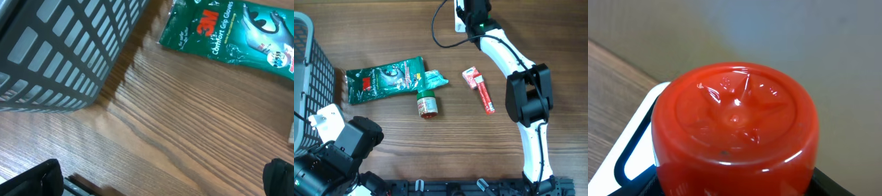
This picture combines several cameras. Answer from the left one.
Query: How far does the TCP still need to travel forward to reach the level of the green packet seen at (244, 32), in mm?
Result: 321 millimetres
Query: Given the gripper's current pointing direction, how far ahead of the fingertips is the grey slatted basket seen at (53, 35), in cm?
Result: 11.4 centimetres
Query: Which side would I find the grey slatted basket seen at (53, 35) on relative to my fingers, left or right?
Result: left
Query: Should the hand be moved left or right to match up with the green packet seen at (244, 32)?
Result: right
